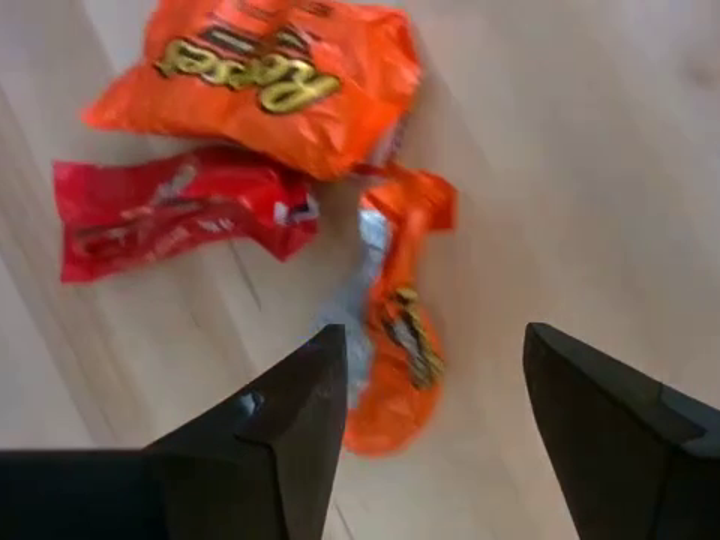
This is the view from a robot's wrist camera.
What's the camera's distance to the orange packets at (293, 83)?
11.8 centimeters
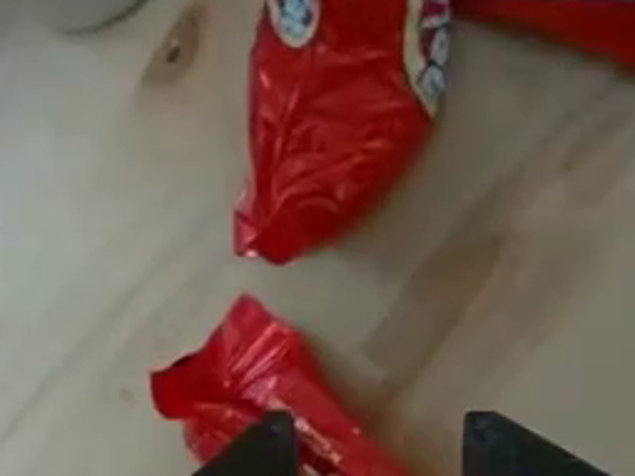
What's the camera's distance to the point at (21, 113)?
16.4 centimeters
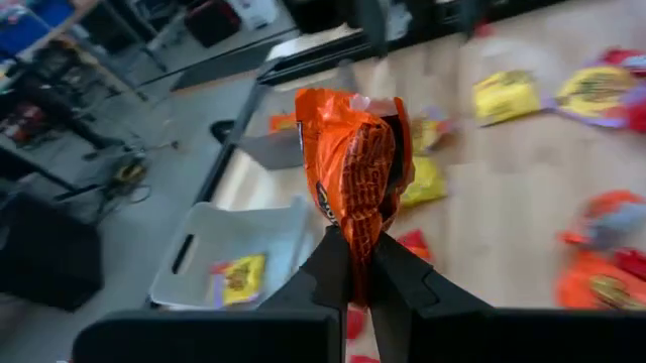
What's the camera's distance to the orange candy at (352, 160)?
8.5 centimeters
